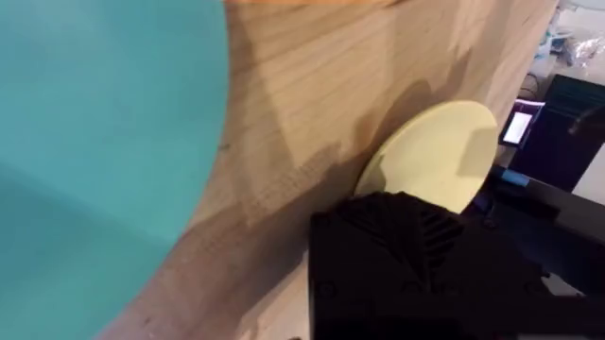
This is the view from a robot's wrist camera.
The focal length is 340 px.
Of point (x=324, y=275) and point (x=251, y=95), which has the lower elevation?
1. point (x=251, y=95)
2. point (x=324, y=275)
1
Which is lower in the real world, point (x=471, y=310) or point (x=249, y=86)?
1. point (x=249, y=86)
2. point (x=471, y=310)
1
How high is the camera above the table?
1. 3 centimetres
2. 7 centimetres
2
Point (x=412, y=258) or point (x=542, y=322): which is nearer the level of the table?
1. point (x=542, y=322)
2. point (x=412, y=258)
2
